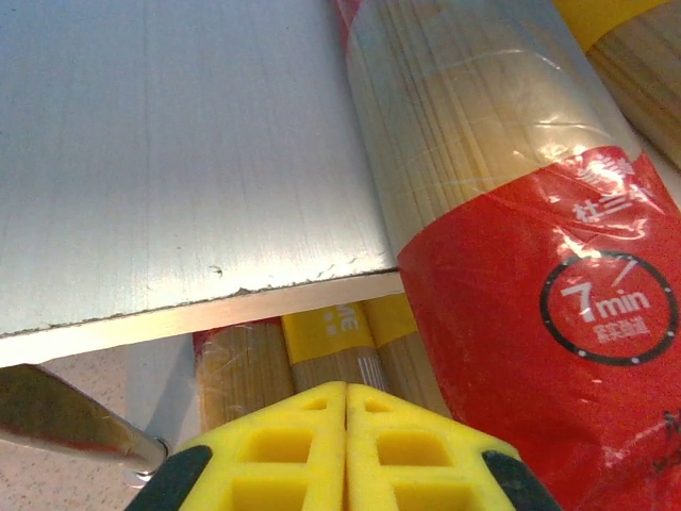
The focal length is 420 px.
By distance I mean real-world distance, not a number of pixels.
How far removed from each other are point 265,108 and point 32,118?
7.3 cm

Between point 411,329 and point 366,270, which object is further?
point 411,329

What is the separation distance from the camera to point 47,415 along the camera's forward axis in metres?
0.183

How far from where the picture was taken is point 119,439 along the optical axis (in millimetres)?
252

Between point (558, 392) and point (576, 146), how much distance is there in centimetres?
5.5

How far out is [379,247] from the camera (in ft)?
0.379

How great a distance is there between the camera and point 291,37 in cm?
16.8

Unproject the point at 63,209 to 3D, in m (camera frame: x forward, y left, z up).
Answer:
(0.112, 0.076, 0.012)

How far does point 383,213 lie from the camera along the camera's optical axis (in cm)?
12.2

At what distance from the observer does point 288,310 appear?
0.376 ft

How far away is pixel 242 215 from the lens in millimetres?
117

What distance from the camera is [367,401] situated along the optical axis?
0.079 meters

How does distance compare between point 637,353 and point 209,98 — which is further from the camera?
point 209,98

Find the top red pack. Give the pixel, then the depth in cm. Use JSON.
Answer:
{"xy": [533, 298], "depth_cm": 8.5}

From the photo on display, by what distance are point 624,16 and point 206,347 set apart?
0.343m

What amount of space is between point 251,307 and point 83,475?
383mm

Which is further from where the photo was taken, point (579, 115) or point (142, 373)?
point (142, 373)

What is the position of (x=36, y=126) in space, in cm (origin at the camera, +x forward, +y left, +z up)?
(12.7, 9.5, 4.0)
